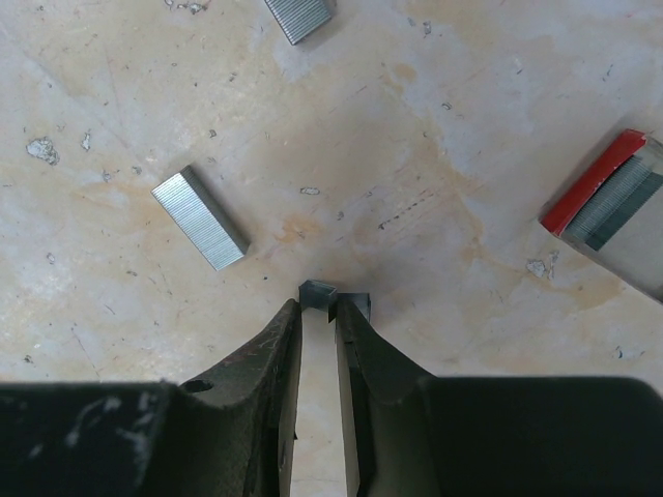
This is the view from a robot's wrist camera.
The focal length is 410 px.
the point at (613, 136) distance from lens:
125 millimeters
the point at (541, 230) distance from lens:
139 millimeters
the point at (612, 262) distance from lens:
145 millimeters
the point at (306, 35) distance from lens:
109 millimeters
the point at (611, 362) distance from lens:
165 millimeters
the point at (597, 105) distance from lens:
121 millimeters
